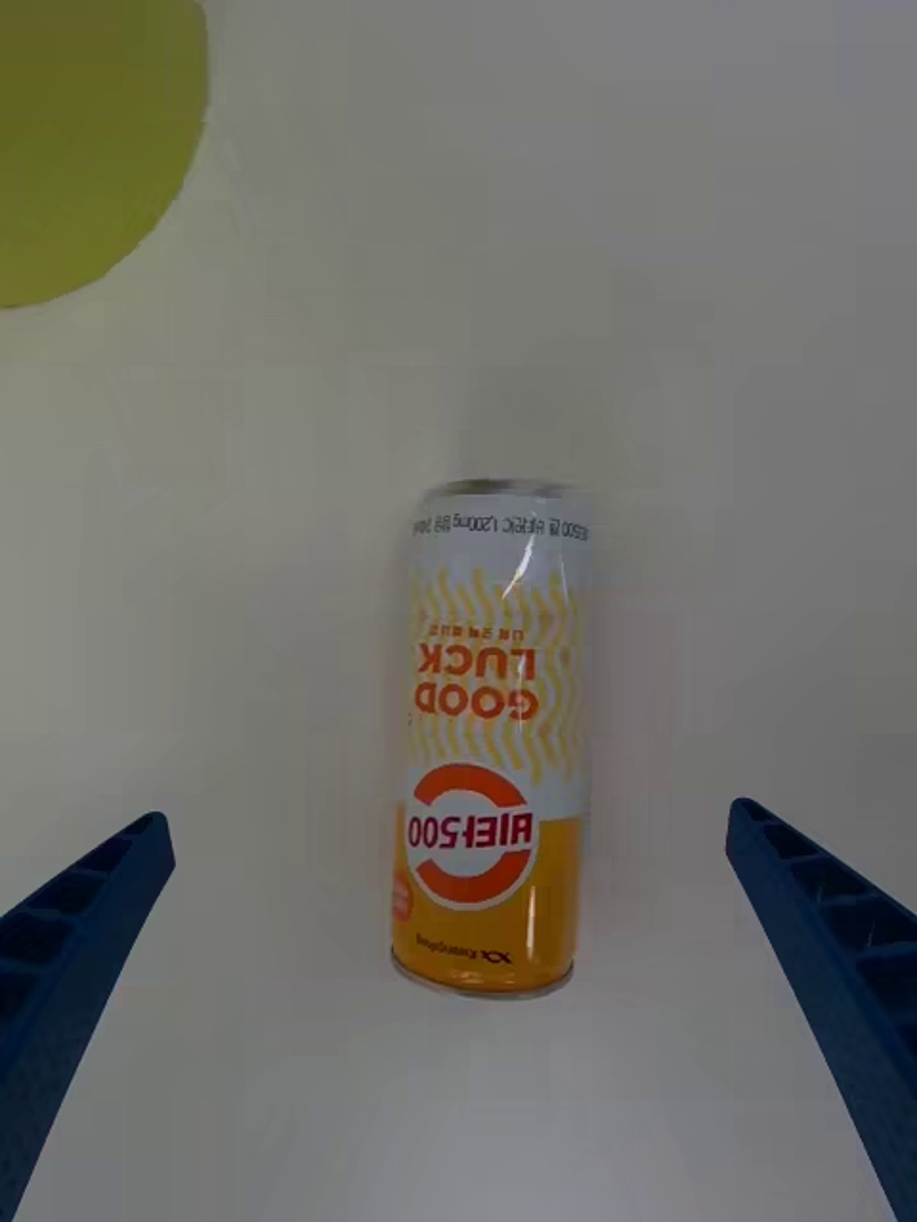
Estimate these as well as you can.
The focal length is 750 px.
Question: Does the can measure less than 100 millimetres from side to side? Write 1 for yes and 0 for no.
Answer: 1

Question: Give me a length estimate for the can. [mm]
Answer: I'd put the can at 132 millimetres.

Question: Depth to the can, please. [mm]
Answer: That's 192 millimetres.

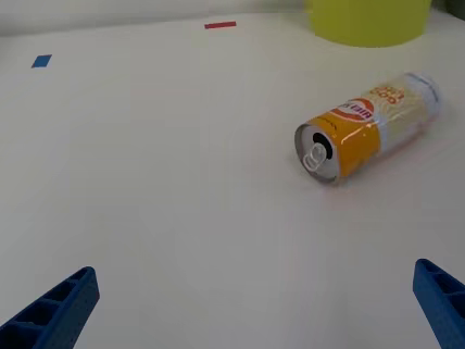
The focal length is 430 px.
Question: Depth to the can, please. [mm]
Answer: That's 330 millimetres.

